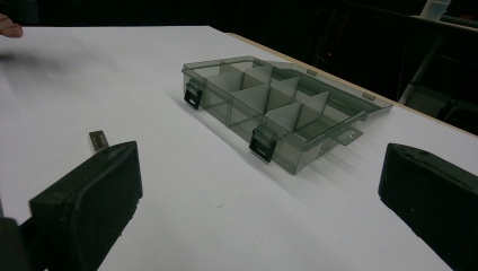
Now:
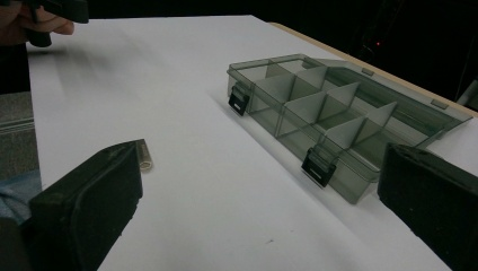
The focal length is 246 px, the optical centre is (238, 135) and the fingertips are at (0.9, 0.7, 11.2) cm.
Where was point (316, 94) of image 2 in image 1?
[259, 86]
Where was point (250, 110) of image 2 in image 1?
[205, 104]
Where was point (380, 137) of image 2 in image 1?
[319, 122]
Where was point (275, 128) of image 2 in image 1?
[226, 117]
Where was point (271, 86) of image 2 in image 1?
[222, 81]
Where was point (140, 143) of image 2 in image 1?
[98, 134]
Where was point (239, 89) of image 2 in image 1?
[193, 85]
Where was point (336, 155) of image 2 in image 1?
[275, 132]
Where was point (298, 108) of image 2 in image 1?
[245, 98]
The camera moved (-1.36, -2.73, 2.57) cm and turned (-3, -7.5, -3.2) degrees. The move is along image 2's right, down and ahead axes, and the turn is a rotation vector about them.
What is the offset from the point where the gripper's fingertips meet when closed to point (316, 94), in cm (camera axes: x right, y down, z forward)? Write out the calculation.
Match in image 1: (259, 86)
Lens distortion: small
Corrected for the turn = (259, 86) rotated by (3, 7.5, 3.2) degrees = (296, 73)
Shift in y = 73 − 94 = -21 px
Pixels from centre = 73 − 135 = -62 px
Depth = (focal length × move down − pixels from centre × move ahead) / shift = (246 × (-2.73) − (-62) × 2.57) / (-21) = (-671.58 − (-159.34)) / (-21) = -512.24 / (-21) = 24.4 cm
Right of the camera = (x − centre x) × depth / focal length = (316 − 238) × 24.4 / 246 = 7.7 cm
Down from the camera = (y − centre y) × depth / focal length = (94 − 135) × 24.4 / 246 = -4.1 cm
From the fingertips = (right, down, depth) − fingertips = (7.7, -4.1, 24.4) − (0.9, 0.7, 11.2) = (6.8, -4.8, 13.2) cm
Between the fingers? no
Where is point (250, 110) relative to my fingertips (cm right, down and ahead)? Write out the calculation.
Match in image 1: (205, 104)
Lens distortion: small
Corrected for the turn = (205, 104) rotated by (3, 7.5, 3.2) degrees = (239, 90)
Shift in y = 90 − 110 = -20 px
Pixels from centre = 90 − 135 = -45 px
Depth = (focal length × move down − pixels from centre × move ahead) / shift = (246 × (-2.73) − (-45) × 2.57) / (-20) = (-671.58 − (-115.65)) / (-20) = -555.93 / (-20) = 27.8 cm
Right of the camera = (x − centre x) × depth / focal length = (250 − 238) × 27.8 / 246 = 1.4 cm
Down from the camera = (y − centre y) × depth / focal length = (110 − 135) × 27.8 / 246 = -2.8 cm
From the fingertips = (right, down, depth) − fingertips = (1.4, -2.8, 27.8) − (0.9, 0.7, 11.2) = (0.5, -3.5, 16.6) cm
Between the fingers? no
